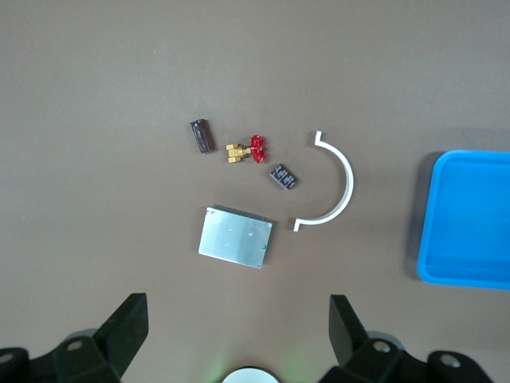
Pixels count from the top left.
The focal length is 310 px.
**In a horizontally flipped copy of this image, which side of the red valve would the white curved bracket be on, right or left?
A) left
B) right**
A

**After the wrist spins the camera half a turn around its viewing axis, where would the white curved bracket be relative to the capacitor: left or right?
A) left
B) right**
A

